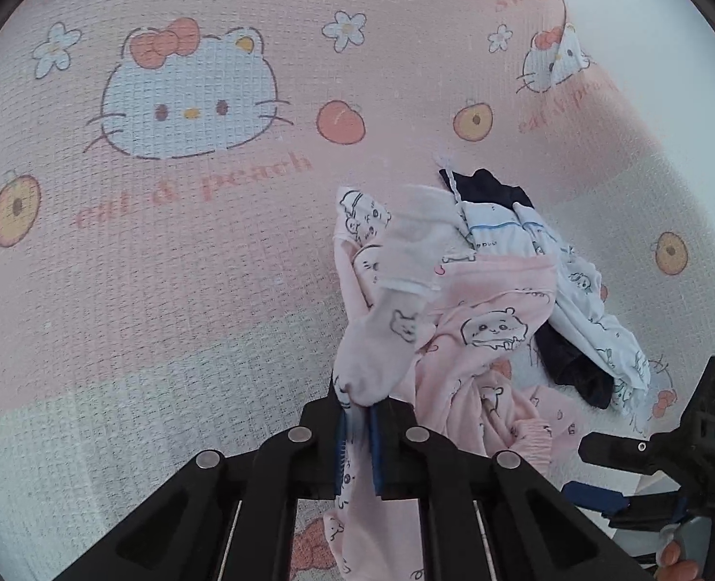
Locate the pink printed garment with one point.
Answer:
(482, 345)

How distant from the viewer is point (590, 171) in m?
0.294

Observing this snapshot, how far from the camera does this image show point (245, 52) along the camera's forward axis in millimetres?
194

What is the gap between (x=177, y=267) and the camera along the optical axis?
17.0 cm

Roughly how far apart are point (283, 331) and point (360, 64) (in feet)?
0.903

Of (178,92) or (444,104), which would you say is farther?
(444,104)

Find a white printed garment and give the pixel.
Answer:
(577, 277)

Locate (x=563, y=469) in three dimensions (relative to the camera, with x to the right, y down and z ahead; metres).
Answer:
(0.157, 0.135, 0.154)

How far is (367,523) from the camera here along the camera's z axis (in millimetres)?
98

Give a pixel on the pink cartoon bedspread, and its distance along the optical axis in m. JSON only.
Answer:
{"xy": [166, 268], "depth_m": 0.167}

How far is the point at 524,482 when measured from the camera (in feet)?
0.177

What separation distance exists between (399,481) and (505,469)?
0.093 feet

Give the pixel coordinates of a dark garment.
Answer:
(573, 364)

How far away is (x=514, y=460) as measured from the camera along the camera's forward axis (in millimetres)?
61

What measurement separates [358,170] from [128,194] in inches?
7.89

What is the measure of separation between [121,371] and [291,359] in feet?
0.348

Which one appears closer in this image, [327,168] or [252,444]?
[252,444]

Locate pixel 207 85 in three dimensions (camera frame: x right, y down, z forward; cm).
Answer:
(-13.5, -18.6, 19.5)

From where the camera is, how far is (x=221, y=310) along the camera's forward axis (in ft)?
0.547

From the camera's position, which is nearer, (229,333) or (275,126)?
(229,333)

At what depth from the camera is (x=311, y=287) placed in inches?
7.58
